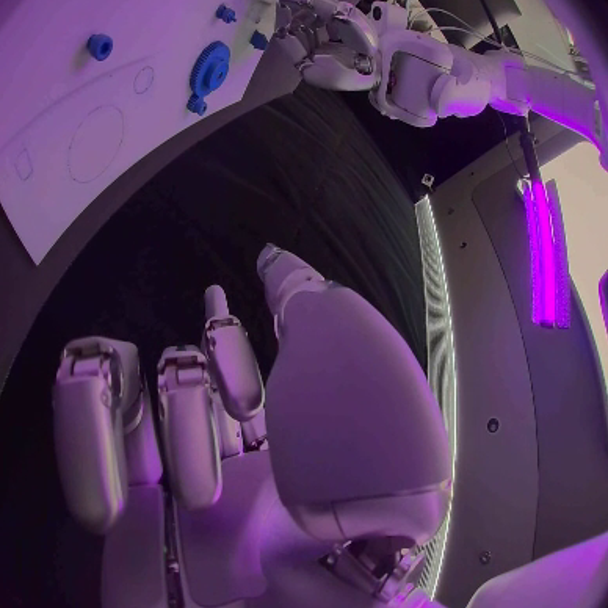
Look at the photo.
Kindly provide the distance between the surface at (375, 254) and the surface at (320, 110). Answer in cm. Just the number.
120.6

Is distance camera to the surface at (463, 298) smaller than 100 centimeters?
No

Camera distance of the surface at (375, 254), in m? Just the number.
1.417

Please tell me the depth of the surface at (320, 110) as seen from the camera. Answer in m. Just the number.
1.660

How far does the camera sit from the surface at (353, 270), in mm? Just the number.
1165

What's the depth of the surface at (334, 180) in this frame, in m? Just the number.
1.336

